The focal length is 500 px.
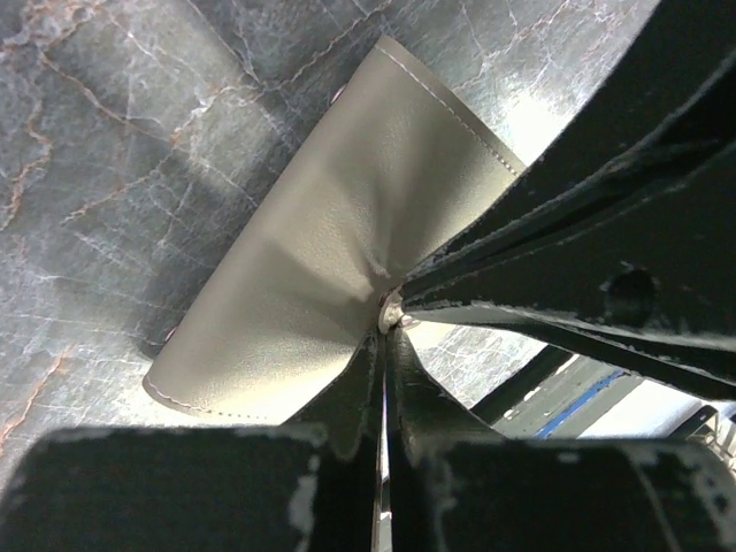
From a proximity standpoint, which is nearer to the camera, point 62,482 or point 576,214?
point 62,482

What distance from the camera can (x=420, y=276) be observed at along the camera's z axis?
12.4cm

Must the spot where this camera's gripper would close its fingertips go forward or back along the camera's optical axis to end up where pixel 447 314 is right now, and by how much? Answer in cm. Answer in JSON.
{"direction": "back", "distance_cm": 3.0}

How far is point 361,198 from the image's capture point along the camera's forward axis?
12.5 cm

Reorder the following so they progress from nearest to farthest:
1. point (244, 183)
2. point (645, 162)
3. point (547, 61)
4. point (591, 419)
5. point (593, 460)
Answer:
point (593, 460) → point (645, 162) → point (244, 183) → point (547, 61) → point (591, 419)

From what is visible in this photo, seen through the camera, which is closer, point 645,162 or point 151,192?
point 645,162

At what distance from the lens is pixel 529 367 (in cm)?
26.2

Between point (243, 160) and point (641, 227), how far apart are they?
8.6 centimetres

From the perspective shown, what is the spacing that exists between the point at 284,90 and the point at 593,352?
93 mm

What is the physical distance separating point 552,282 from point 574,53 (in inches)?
3.86

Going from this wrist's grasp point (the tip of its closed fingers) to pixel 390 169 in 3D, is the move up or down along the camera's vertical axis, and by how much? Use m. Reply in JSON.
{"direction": "up", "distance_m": 0.045}

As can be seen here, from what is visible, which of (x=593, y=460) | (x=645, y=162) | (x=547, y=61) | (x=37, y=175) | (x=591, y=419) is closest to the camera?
(x=593, y=460)

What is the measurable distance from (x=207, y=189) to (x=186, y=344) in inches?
1.63

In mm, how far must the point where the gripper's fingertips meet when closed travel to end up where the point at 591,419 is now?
265

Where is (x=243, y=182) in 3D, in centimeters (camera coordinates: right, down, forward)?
(-2.9, -2.2, 11.9)

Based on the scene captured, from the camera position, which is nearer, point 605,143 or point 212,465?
point 212,465

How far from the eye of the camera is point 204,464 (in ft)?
0.108

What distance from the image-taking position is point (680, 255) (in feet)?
0.176

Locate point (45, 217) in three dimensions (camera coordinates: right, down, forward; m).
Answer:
(-0.066, -0.012, 0.104)

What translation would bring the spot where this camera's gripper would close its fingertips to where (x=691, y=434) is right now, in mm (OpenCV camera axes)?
(328, 144, 343)

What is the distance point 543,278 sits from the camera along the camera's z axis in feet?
0.264

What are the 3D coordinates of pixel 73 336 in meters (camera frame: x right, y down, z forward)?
(-0.071, 0.015, 0.123)

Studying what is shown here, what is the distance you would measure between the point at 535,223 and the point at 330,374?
0.085 m

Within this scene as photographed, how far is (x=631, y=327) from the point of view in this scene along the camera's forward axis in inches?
2.47

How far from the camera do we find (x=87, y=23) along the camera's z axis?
0.088m

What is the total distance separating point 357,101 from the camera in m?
0.115
